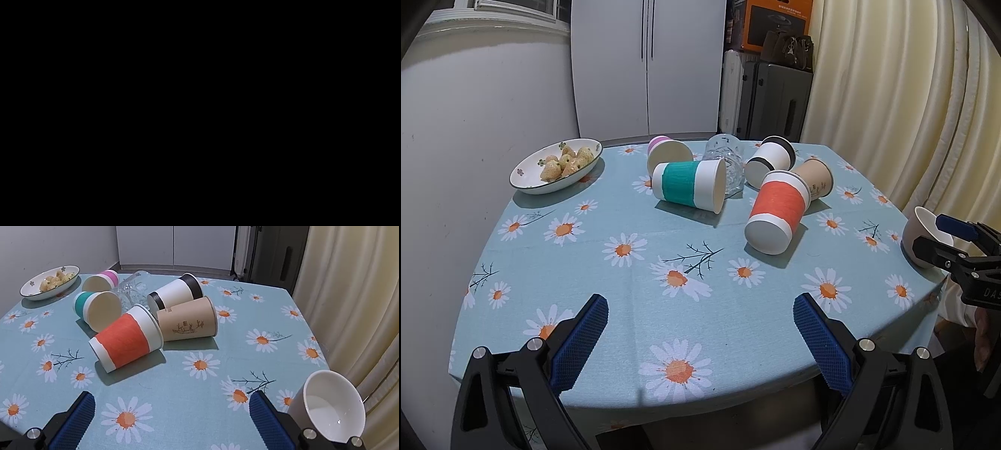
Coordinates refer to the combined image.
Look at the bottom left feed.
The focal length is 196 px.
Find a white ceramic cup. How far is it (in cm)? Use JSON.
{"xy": [329, 406], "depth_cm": 19.3}
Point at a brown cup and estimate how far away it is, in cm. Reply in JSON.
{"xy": [189, 322], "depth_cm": 29.4}
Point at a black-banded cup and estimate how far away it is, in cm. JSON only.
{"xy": [176, 292], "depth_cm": 34.8}
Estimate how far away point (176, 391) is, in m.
0.255
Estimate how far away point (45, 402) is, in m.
0.232
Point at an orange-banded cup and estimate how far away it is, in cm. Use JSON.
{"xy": [127, 341], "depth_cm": 25.7}
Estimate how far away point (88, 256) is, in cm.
122.6
